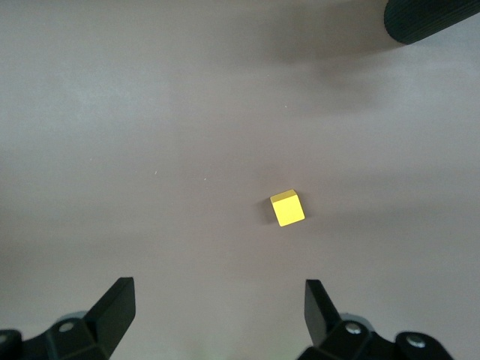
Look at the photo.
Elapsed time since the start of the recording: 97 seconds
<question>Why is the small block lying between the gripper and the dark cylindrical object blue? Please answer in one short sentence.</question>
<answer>The small block is not blue; it is yellow.</answer>
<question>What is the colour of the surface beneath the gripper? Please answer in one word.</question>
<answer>Grey</answer>
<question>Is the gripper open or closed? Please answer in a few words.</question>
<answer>The gripper is open.</answer>
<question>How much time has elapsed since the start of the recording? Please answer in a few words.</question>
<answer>97 seconds</answer>
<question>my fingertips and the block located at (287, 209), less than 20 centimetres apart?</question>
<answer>No.</answer>
